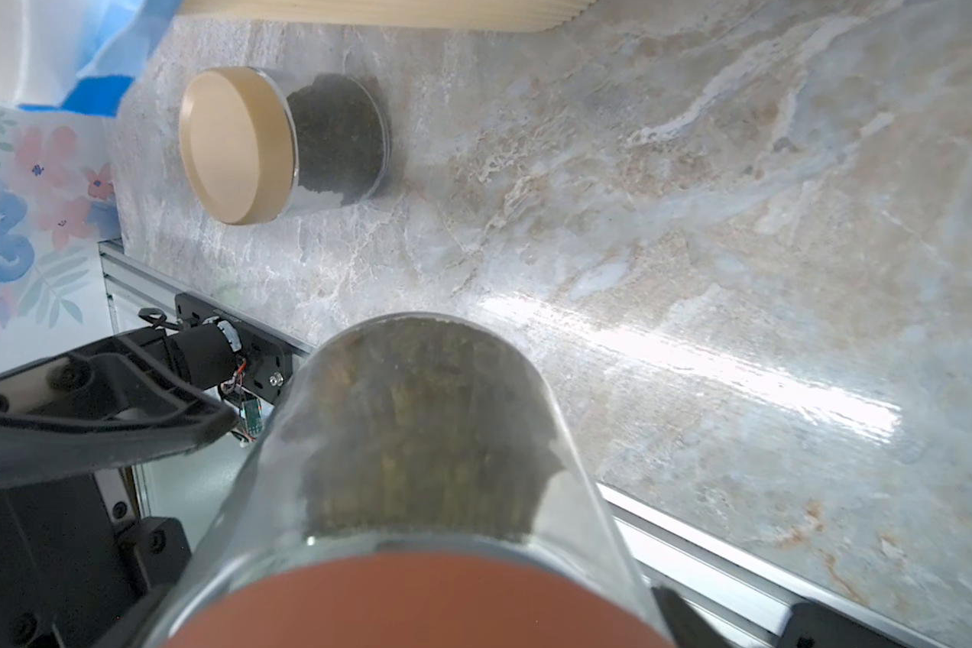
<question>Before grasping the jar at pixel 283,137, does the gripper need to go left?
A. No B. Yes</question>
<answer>B. Yes</answer>
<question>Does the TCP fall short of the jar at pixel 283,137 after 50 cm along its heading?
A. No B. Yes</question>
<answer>A. No</answer>
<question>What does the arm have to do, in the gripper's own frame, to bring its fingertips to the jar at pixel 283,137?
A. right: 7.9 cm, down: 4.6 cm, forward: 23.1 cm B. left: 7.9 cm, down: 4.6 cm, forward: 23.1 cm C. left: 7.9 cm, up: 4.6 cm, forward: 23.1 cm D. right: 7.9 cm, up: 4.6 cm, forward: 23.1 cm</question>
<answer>C. left: 7.9 cm, up: 4.6 cm, forward: 23.1 cm</answer>
